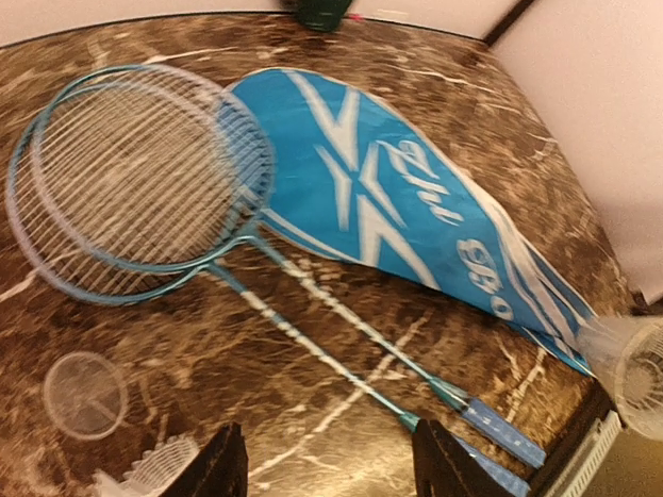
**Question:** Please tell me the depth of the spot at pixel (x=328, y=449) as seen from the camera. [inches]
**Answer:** about 10.8 inches

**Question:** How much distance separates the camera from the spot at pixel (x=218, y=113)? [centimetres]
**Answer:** about 32.8 centimetres

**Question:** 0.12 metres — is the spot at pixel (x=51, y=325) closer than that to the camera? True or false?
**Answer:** false

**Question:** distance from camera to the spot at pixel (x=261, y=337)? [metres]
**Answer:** about 0.289 metres

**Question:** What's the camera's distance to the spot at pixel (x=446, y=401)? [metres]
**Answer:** about 0.315 metres

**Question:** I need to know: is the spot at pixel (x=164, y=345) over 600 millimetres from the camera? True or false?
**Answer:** false

